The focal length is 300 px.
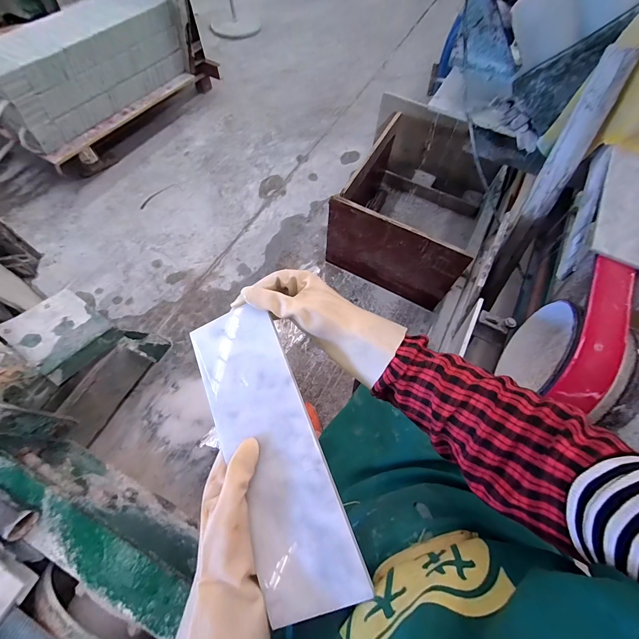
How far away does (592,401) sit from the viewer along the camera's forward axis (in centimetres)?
51.0

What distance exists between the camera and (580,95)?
74.0 centimetres

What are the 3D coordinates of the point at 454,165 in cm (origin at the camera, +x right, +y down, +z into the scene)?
(70.9, -81.1, 159.3)

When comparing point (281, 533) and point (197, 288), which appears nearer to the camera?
point (281, 533)

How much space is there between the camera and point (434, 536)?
0.312 meters

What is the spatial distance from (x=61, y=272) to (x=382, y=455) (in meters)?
1.714

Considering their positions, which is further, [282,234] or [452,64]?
[282,234]

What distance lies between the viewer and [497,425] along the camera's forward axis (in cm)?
27.2

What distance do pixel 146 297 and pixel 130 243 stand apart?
32.6 centimetres

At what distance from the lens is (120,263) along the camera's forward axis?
146.4 cm

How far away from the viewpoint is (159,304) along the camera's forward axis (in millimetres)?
1385

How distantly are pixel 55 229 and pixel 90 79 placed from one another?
0.761 metres

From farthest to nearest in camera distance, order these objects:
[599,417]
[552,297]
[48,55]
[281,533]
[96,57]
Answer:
[96,57] > [48,55] > [552,297] > [599,417] > [281,533]

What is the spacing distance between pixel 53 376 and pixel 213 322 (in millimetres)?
838

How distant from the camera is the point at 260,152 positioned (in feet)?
6.083

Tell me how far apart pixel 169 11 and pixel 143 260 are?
1423mm

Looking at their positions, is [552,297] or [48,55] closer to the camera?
[552,297]

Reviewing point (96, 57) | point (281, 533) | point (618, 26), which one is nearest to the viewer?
point (281, 533)

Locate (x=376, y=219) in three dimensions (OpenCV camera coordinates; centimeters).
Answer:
(21.1, -37.1, 112.7)

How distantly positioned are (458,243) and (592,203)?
3.316 feet

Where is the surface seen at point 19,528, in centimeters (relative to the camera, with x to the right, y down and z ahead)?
(-40.6, 28.2, 41.0)

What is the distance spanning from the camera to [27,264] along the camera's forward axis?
1.398m

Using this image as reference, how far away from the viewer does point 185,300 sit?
1.424 meters
